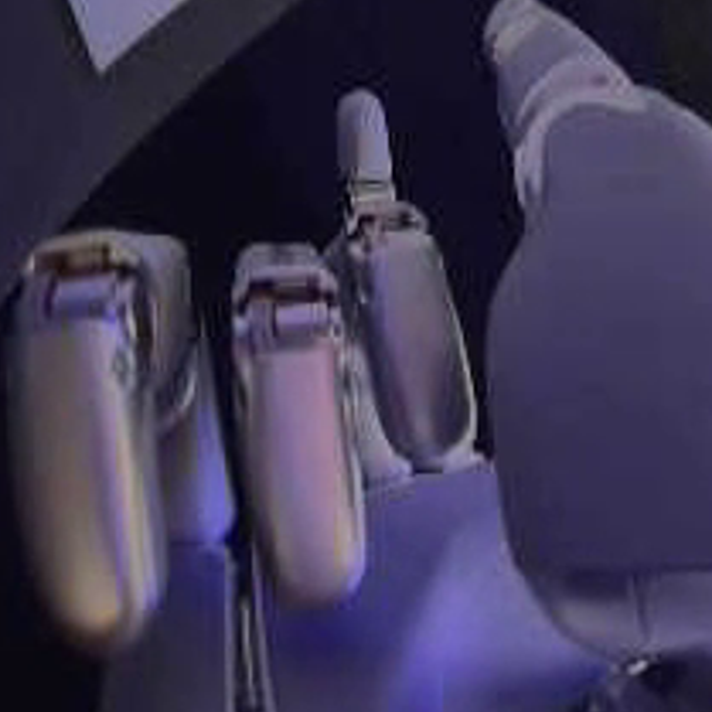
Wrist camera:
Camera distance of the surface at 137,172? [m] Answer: About 0.281 m from the camera.
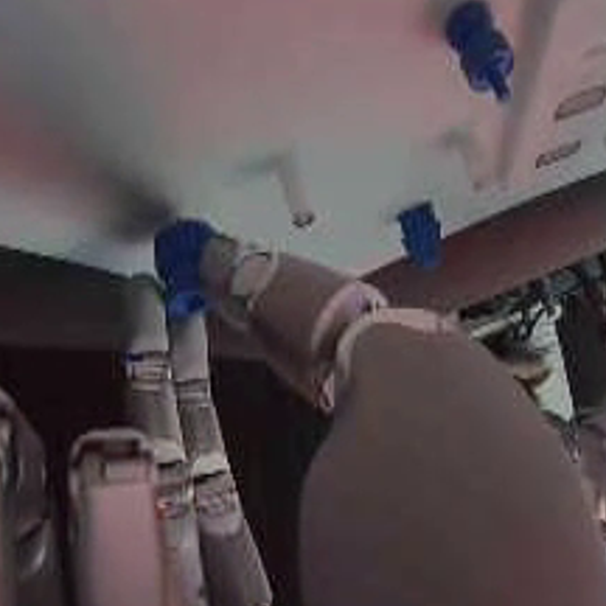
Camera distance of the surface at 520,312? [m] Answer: About 1.412 m from the camera.
